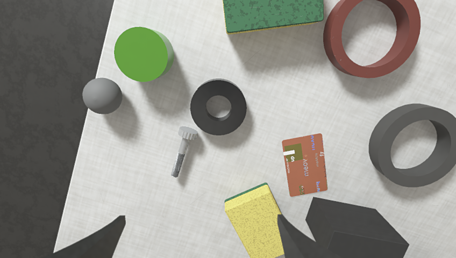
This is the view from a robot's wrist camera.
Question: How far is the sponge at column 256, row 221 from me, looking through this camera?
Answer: about 37.0 centimetres

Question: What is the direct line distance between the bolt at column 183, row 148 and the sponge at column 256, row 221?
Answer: about 14.0 centimetres

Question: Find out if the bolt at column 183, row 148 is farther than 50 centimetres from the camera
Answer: no

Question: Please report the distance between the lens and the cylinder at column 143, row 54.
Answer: about 29.6 centimetres

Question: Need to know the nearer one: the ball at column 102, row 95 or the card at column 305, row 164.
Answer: the ball

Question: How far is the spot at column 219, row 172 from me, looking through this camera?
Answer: about 37.8 centimetres

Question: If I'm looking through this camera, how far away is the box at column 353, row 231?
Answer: about 32.6 centimetres

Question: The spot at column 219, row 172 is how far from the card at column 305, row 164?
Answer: about 11.7 centimetres

